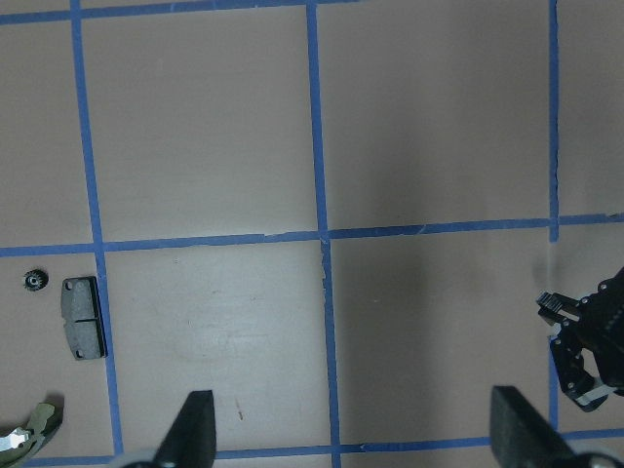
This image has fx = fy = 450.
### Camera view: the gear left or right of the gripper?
left

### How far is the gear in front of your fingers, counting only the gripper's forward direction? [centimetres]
31.8 cm

